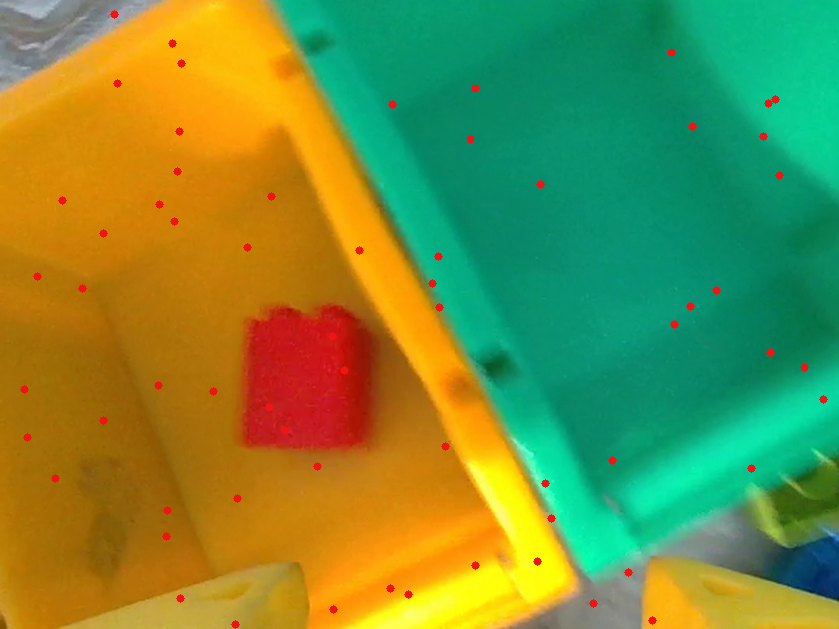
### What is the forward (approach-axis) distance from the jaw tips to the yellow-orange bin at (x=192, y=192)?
14.2 cm

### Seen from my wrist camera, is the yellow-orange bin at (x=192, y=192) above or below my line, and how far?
3.5 cm up

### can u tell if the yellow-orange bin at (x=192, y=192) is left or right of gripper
left

